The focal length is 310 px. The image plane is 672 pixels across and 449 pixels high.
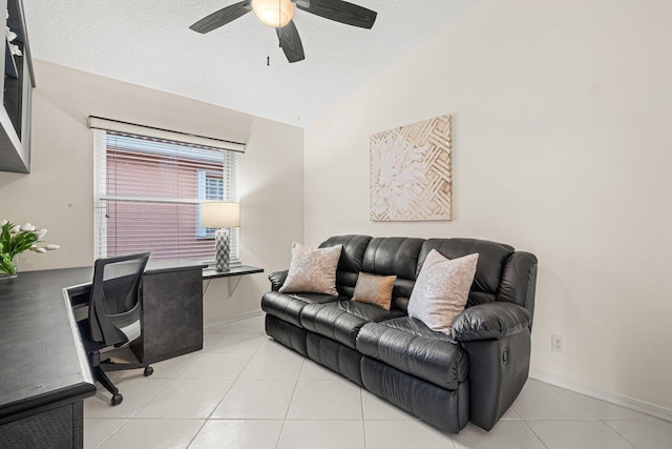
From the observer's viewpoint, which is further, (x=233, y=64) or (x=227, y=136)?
(x=227, y=136)

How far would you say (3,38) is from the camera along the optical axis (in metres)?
1.11

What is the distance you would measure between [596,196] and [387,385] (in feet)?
6.17

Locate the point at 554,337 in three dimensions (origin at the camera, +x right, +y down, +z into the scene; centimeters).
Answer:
(161, 83, 224)

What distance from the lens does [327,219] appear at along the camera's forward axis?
13.3 feet

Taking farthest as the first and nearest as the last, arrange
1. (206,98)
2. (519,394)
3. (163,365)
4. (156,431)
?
(206,98) → (163,365) → (519,394) → (156,431)

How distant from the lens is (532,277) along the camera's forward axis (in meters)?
2.05

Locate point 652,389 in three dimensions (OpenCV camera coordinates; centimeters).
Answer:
(193, 101, 186)

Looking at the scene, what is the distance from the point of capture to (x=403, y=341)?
1.84 m

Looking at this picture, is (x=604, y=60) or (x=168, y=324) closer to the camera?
(x=604, y=60)

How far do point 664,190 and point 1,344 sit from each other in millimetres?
3098

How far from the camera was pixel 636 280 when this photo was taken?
1.92 m

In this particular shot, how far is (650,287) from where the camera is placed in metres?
1.87

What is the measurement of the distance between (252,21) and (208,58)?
0.61 m

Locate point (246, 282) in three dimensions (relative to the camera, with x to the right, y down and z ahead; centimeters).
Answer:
(-110, 71, 374)

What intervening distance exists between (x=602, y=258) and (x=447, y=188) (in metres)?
1.20

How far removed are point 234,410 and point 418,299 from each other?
141 cm

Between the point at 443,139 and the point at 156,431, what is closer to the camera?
the point at 156,431

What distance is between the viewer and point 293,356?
270 centimetres

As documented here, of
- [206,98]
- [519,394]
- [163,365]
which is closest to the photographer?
[519,394]

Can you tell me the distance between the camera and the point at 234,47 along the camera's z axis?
2.66 metres

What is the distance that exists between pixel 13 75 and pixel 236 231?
231 cm

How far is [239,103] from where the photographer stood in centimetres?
353
